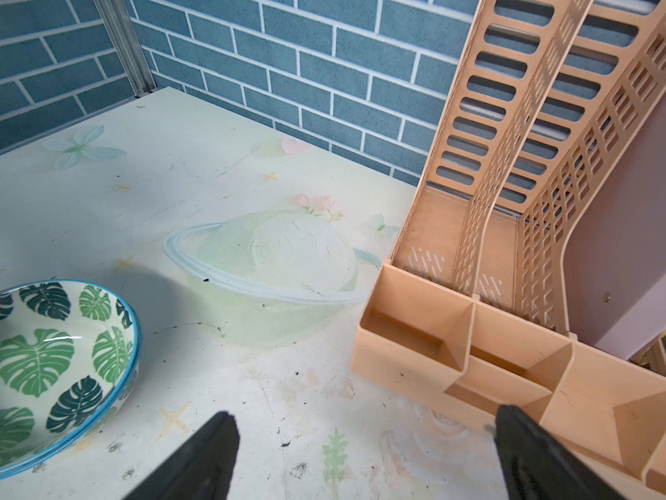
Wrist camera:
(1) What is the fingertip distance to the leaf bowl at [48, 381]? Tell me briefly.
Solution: It's 11.2 in.
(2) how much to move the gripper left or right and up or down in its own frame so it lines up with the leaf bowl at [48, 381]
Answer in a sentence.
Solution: Move the gripper 9.8 in to the left and 3.7 in down.
